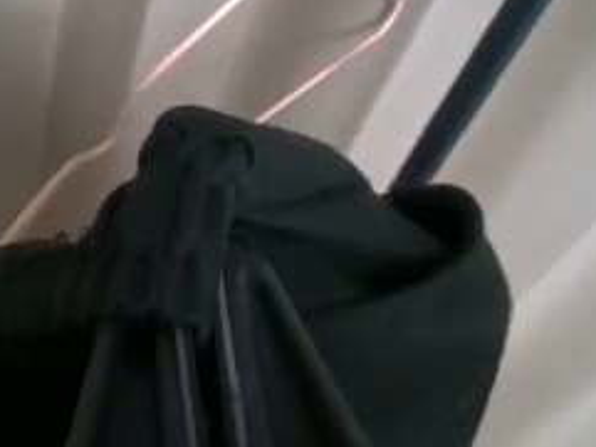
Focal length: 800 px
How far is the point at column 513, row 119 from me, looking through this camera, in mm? 697 millimetres
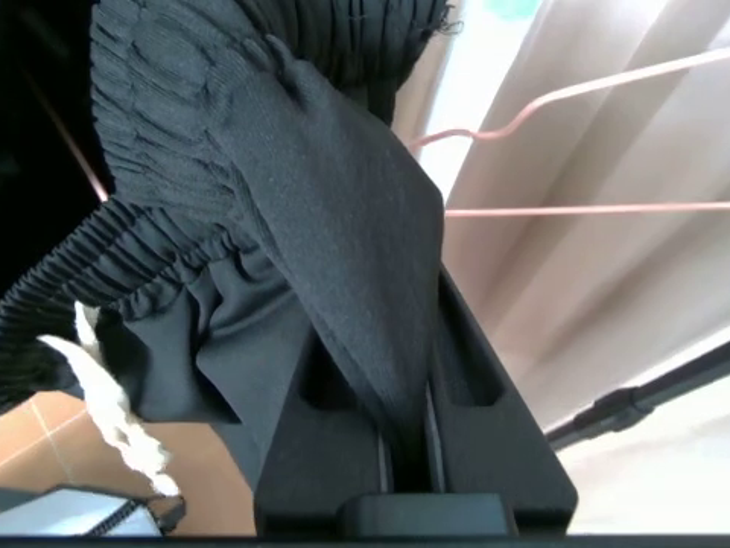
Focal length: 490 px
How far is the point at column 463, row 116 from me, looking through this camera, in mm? 695 millimetres
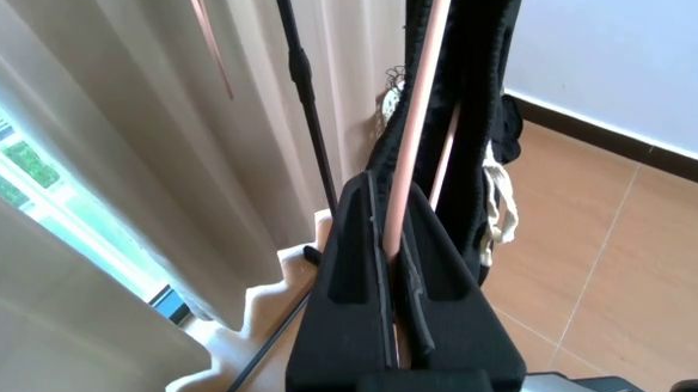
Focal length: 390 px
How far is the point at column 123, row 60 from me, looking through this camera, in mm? 601 millimetres
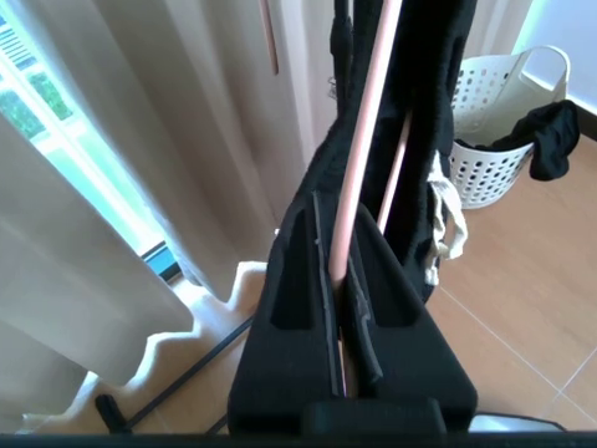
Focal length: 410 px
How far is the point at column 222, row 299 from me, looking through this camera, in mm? 1197 millimetres
